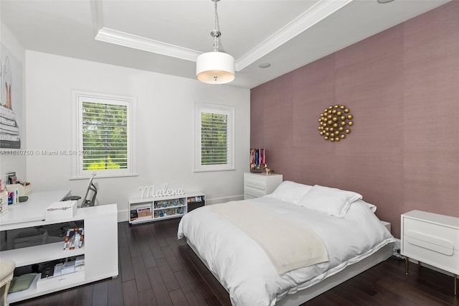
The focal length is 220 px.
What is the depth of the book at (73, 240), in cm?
225.4
